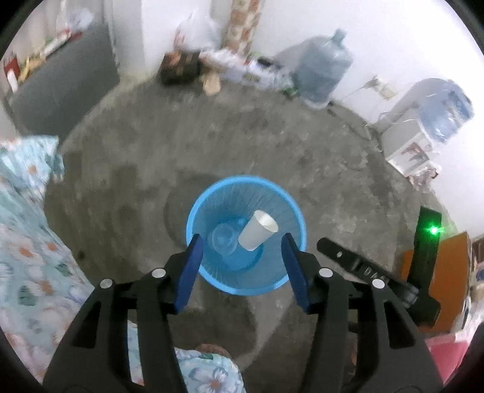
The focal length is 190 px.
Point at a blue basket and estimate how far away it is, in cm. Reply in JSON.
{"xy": [226, 206], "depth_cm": 49.0}
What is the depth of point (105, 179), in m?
0.558
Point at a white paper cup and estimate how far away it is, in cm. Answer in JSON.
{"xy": [261, 227], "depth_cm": 39.4}
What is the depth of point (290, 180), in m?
0.706
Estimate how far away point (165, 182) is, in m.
0.604
